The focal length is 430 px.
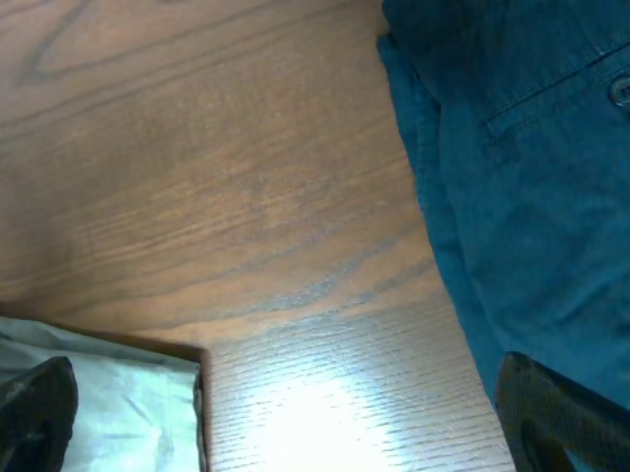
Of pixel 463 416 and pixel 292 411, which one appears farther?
pixel 292 411

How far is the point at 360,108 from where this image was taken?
0.911 feet

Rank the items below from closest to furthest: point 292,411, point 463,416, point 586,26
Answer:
1. point 586,26
2. point 463,416
3. point 292,411

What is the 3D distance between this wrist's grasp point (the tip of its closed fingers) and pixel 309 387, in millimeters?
208

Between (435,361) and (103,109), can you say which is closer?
(435,361)

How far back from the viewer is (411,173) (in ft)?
0.898

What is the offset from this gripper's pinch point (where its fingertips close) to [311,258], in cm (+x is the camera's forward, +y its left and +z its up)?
(19.2, -0.5, 1.9)

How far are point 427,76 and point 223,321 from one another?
0.680ft

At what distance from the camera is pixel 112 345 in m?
0.315

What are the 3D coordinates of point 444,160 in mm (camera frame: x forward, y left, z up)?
(251, -74, 43)

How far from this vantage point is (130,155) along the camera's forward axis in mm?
308

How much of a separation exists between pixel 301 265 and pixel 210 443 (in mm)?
149

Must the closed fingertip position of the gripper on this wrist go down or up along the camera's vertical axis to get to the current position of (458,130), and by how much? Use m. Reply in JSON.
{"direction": "up", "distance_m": 0.095}

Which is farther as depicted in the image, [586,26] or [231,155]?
[231,155]

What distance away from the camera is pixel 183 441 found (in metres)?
0.306

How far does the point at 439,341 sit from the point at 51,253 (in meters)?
0.297

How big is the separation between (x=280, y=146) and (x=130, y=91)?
0.124 metres

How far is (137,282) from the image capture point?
0.311 metres

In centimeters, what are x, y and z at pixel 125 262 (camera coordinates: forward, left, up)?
(31.3, 14.4, -2.0)

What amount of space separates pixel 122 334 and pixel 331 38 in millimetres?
261

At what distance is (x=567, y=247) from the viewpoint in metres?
0.244

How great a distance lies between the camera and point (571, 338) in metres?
0.245

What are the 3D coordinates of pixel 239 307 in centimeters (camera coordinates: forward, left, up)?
(29.8, 5.4, -5.0)

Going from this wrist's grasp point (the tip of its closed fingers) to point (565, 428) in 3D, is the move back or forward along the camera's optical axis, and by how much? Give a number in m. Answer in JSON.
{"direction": "back", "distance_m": 0.022}

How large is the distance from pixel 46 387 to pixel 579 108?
270 mm

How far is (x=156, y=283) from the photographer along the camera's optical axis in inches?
12.14

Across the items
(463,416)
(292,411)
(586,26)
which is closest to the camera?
(586,26)
